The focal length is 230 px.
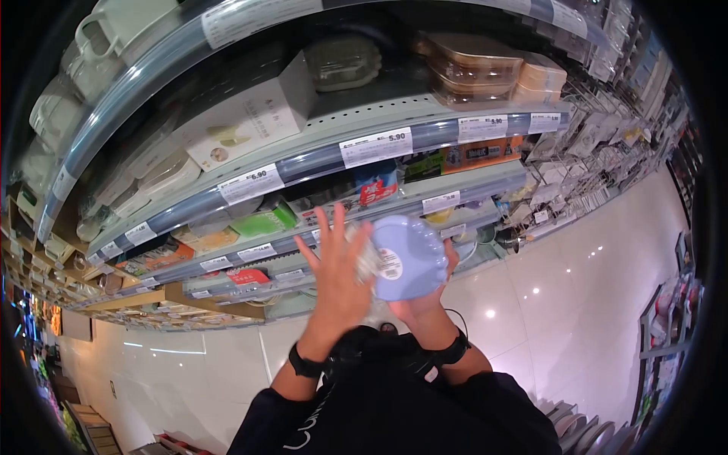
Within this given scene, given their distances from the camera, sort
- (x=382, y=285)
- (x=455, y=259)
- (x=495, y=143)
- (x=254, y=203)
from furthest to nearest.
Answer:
(x=495, y=143) → (x=254, y=203) → (x=382, y=285) → (x=455, y=259)

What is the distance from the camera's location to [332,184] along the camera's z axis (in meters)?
0.392

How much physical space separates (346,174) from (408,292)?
8.84 inches

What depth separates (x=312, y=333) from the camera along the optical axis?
0.942 feet

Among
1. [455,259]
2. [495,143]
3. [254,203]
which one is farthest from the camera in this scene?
[495,143]

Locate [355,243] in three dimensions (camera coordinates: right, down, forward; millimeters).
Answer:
(2, 18, 248)

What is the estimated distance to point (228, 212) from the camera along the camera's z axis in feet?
1.207

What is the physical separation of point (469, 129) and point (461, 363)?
1.135 ft

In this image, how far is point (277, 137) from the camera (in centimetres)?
28.1

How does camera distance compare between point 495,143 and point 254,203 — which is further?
point 495,143

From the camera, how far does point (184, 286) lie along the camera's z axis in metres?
0.717

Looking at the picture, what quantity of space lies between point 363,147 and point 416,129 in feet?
0.238

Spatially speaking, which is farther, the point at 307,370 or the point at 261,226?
the point at 261,226

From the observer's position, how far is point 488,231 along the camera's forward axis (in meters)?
1.284

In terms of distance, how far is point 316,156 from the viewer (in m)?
0.278

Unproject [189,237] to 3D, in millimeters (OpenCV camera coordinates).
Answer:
(-366, 23, 427)

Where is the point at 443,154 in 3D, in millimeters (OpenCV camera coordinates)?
(191, -153, 452)

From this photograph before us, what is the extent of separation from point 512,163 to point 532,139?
0.399ft

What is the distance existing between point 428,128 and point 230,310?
1.226m

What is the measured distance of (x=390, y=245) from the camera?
24.6 cm

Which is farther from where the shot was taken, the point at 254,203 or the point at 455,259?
the point at 254,203

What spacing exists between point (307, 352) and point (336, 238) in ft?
0.552

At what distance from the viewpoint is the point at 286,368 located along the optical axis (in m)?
0.310
